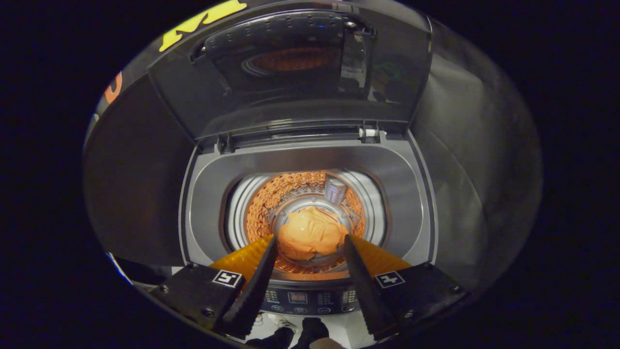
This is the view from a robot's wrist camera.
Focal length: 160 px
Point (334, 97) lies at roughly 18.9 cm from the camera.
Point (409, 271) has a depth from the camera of 6.6 cm.
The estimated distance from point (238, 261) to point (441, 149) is 63.8 cm.
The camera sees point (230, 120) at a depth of 20.1 cm.
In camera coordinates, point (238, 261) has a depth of 9.3 cm.
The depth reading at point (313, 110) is 20.3 cm.
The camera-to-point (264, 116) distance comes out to 20.4 cm.
